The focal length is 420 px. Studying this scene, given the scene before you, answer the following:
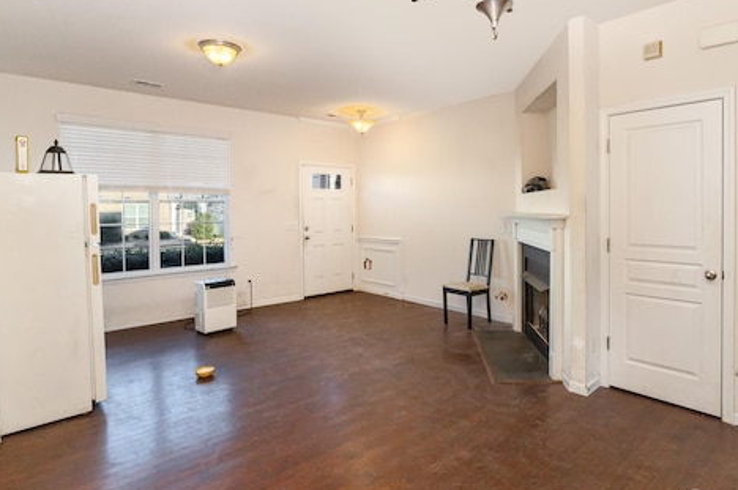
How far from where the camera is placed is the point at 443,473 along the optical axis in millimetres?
2295

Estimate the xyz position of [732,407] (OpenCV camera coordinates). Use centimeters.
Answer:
(232, 103, 254)

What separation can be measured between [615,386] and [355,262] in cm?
465

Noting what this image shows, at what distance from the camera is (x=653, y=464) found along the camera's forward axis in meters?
2.24

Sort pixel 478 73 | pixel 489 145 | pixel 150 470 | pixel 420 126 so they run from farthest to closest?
1. pixel 420 126
2. pixel 489 145
3. pixel 478 73
4. pixel 150 470

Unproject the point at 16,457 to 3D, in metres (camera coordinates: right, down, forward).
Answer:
(-1.99, 1.20, 2.75)

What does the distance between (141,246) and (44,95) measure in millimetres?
1865

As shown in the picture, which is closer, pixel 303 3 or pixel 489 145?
pixel 303 3

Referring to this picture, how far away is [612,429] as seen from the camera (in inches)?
102

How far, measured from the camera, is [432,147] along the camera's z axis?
5.82 meters

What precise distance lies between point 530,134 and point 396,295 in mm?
3146

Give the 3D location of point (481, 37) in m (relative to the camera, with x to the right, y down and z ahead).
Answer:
(0.93, -1.71, 3.27)

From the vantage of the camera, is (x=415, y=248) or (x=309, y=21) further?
(x=415, y=248)

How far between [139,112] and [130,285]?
2053 millimetres

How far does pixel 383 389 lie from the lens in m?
3.35

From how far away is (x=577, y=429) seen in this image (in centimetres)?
262

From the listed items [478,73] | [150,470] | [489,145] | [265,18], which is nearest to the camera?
[150,470]

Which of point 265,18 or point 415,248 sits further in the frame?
point 415,248

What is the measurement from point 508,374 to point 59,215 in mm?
3525

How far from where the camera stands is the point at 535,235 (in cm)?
370

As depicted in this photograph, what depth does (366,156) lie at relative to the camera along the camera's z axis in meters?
6.97

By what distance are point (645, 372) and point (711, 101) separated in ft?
6.33

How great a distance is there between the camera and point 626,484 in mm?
2099
